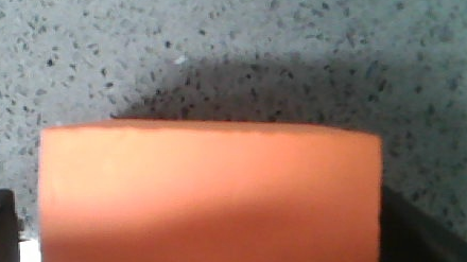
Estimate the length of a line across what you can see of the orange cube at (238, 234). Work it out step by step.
Real size ≈ 5.8 cm
Edges: (40, 234), (379, 234)
Size in the image = 379 - 40 = 339 px
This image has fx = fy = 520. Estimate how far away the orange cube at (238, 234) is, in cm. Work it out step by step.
Depth = focal length * real size / size in the image = 520 * 5.8 / 339 = 8.9 cm
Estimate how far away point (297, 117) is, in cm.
15.1
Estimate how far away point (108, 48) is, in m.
0.155
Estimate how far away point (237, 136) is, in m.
0.091
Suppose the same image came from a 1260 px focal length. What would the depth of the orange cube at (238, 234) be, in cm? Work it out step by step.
Depth = focal length * real size / size in the image = 1260 * 5.8 / 339 = 21.6 cm
